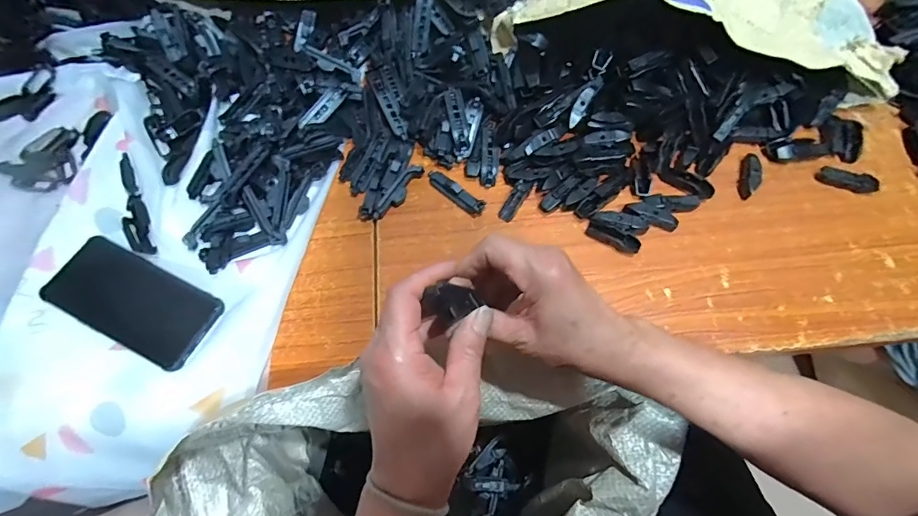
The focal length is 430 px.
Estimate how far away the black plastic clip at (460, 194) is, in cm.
46.4
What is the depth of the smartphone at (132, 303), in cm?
41.9
